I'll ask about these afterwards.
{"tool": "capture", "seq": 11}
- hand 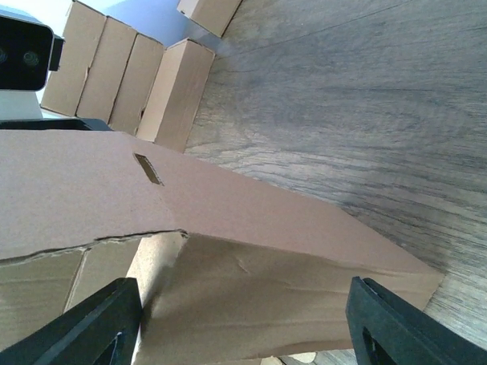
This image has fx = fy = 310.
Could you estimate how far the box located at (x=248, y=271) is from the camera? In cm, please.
The box located at (x=248, y=271) sits about 10.2 cm away.

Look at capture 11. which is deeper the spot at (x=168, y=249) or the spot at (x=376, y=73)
The spot at (x=376, y=73), I'd say.

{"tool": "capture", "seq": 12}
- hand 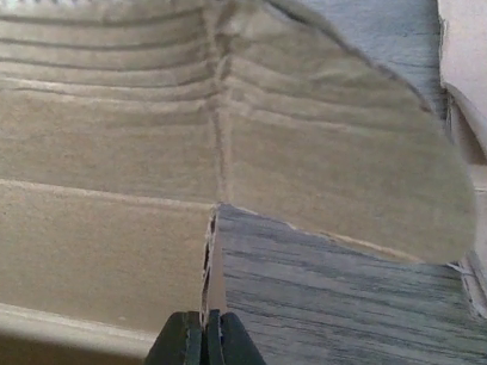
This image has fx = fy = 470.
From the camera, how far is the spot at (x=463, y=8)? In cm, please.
Somewhere near 23.2 cm.

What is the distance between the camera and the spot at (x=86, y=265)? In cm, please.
I'd say 11.4 cm.

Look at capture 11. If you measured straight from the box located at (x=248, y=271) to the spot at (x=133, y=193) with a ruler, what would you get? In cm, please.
Just about 4.5 cm.

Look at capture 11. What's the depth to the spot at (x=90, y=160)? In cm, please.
About 10.9 cm from the camera.

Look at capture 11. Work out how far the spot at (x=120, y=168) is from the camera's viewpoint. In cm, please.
Its depth is about 11.1 cm.

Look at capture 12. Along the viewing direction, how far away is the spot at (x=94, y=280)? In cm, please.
Roughly 12.1 cm.

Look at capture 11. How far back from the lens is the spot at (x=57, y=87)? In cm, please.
The spot at (x=57, y=87) sits about 49.4 cm away.

